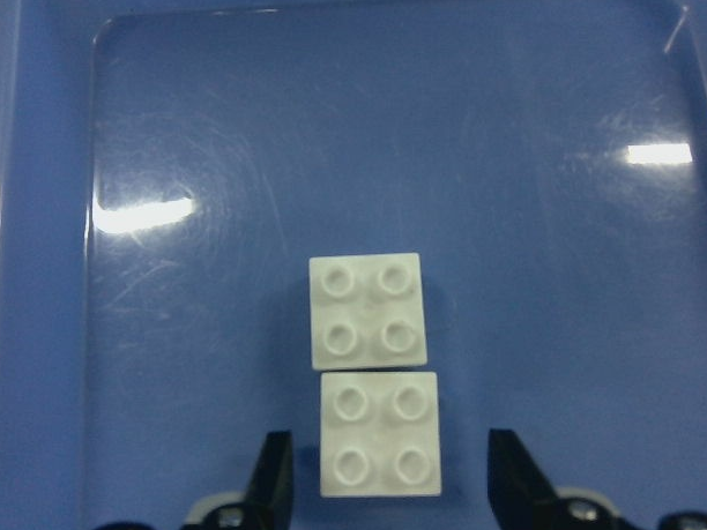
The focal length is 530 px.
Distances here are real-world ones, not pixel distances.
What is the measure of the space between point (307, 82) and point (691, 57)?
139 mm

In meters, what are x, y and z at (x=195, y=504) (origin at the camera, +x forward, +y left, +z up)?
(0.156, 0.046, -0.070)

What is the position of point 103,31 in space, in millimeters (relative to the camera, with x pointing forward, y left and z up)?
(190, 89, 84)

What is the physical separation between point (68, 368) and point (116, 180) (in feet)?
0.204

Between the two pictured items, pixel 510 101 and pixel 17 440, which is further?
pixel 510 101

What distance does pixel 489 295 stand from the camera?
171mm

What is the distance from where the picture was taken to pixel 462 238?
175 mm

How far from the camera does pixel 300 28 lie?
7.56 inches

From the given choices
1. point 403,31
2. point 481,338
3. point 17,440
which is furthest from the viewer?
point 403,31

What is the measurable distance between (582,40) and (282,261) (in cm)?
13.5

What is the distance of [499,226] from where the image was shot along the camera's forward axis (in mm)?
176

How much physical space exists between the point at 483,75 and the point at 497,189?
0.141 feet

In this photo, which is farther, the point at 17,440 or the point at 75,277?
the point at 75,277

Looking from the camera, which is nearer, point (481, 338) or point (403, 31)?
point (481, 338)

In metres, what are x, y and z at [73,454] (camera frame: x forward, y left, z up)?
(0.157, 0.083, -0.056)

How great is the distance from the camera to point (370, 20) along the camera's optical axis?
0.634 ft

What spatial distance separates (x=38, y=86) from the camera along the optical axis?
6.49 inches

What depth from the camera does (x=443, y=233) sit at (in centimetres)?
17.6

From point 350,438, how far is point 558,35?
158mm

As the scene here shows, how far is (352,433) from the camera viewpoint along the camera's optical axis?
142 millimetres

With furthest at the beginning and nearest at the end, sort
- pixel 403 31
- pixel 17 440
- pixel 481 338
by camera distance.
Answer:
pixel 403 31 → pixel 481 338 → pixel 17 440

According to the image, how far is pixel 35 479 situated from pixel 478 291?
0.139 m

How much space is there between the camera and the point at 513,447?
14.2cm
